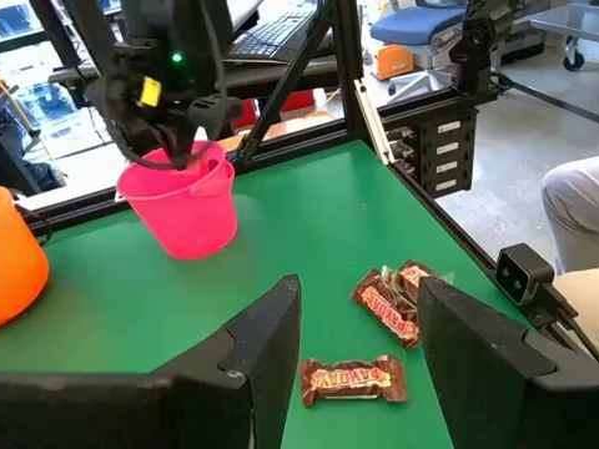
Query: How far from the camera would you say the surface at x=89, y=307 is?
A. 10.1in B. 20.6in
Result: B
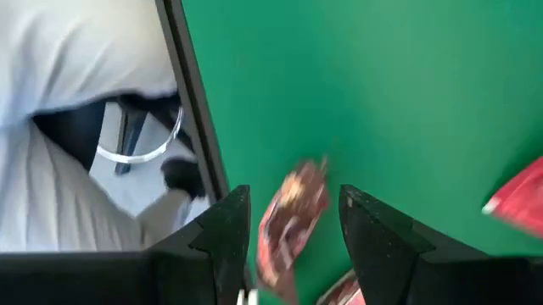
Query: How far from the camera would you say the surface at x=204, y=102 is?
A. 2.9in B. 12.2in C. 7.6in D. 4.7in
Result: C
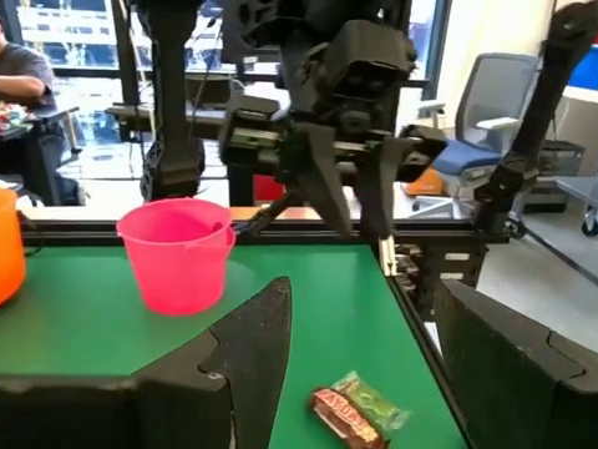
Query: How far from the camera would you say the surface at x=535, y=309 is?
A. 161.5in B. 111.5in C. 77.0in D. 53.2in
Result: C
